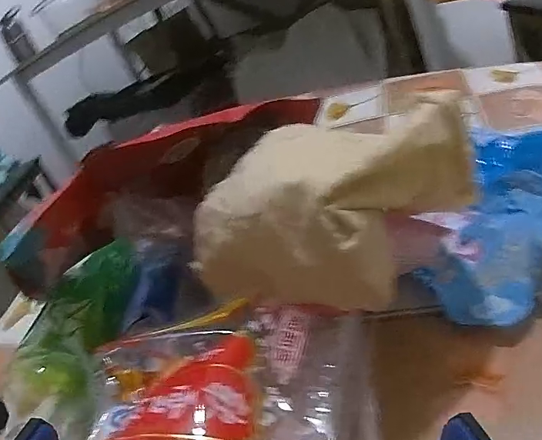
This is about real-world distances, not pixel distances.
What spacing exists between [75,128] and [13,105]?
580 millimetres

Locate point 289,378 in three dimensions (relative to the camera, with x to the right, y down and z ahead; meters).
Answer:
(0.007, 0.057, 0.166)

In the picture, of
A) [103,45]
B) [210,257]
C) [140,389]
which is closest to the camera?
[140,389]

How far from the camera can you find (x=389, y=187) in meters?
0.163

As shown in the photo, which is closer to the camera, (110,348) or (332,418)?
(332,418)

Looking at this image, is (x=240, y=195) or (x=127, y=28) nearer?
(x=240, y=195)

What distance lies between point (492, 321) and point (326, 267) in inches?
4.24

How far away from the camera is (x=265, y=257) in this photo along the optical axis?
7.47 inches

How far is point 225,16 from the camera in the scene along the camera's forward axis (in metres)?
2.098

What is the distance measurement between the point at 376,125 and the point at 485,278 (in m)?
0.278

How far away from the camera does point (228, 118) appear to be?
0.264 meters

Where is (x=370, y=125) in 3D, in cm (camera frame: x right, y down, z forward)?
(10.4, -10.0, 48.3)

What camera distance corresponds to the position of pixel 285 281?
18.8cm

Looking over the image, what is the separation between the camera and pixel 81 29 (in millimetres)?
1152

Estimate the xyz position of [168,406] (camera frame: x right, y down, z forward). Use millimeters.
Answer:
(-35, 63, 151)

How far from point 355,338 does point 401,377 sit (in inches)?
1.99

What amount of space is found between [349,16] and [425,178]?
1.503 m

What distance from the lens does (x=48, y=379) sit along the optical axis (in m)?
0.240

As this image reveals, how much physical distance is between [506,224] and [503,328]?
0.198 feet

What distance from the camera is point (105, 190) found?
25.5cm

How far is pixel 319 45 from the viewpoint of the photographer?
1485mm

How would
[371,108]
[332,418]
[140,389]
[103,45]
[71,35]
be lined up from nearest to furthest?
[332,418], [140,389], [371,108], [71,35], [103,45]

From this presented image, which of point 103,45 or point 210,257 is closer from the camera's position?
point 210,257
